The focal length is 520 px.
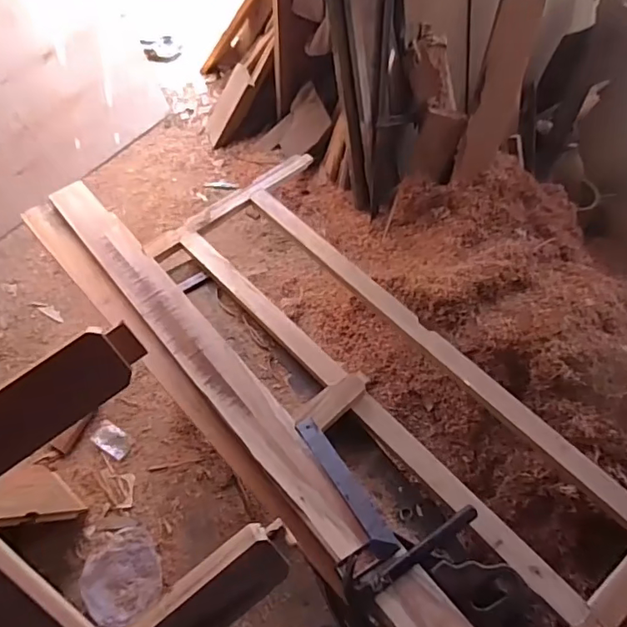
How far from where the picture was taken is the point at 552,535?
3.965 feet

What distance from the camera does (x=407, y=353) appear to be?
60.51 inches

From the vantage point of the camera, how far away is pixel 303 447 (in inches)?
40.09

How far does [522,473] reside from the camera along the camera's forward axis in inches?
49.84

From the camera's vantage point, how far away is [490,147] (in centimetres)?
172.4

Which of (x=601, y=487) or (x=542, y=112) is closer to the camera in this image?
(x=601, y=487)

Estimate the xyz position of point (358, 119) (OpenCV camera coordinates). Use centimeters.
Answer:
(14.0, -59.6, 167.7)

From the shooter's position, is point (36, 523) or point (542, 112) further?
point (542, 112)

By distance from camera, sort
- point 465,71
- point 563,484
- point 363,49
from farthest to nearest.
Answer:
1. point 465,71
2. point 363,49
3. point 563,484

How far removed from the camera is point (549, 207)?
1716 millimetres

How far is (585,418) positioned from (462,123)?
96.6cm

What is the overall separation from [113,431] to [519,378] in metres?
1.25

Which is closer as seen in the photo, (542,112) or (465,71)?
(465,71)

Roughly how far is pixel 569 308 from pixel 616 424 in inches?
12.23

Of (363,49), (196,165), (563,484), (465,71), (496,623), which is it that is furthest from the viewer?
(196,165)

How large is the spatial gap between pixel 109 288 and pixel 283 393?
0.52 metres

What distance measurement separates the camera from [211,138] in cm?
240.7

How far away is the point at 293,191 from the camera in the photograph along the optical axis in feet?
7.26

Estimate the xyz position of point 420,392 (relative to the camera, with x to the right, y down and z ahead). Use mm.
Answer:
(305, 230, 1458)

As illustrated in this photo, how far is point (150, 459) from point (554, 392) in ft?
3.91

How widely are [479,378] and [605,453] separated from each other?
38.7 centimetres

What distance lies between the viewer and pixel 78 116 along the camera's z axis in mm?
2250

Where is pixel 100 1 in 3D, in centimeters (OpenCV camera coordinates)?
(-91.7, -132.9, 234.8)
